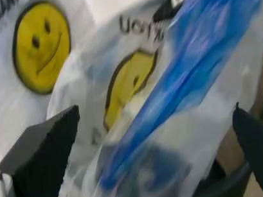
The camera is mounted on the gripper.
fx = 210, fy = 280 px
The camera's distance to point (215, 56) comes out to 144 mm.
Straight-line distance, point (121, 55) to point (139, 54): 28 mm.
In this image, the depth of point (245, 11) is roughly 143 mm.
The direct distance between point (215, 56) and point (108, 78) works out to 152 mm.
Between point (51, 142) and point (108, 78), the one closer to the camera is point (51, 142).
